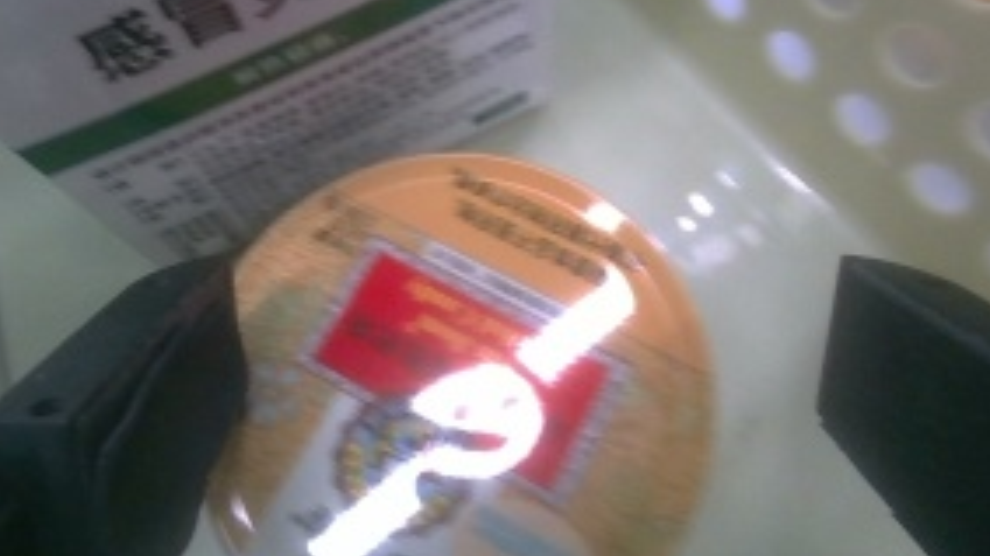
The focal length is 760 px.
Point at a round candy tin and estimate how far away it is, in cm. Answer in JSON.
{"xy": [460, 470], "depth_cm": 9.8}
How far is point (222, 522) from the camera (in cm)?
9.8
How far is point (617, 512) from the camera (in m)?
0.096
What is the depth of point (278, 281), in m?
0.107
